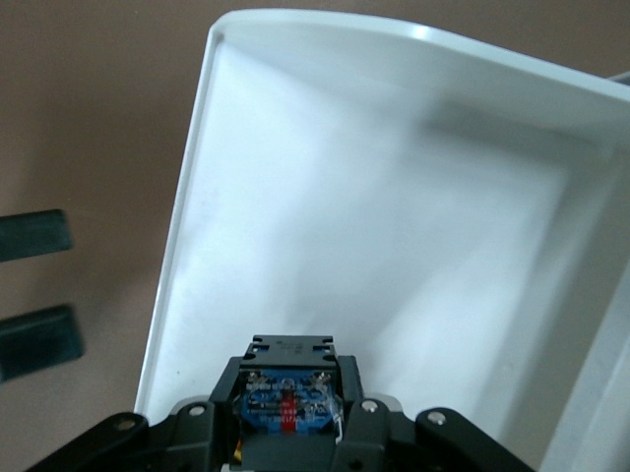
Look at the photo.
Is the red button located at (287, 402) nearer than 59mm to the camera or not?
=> No
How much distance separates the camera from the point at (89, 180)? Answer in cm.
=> The depth is 32.2cm.
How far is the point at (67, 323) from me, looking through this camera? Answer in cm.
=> Its depth is about 32.3cm.
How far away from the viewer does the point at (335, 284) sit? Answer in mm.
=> 226mm from the camera.
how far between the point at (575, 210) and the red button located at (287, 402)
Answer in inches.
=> About 7.4in apart.
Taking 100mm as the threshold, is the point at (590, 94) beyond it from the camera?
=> Yes
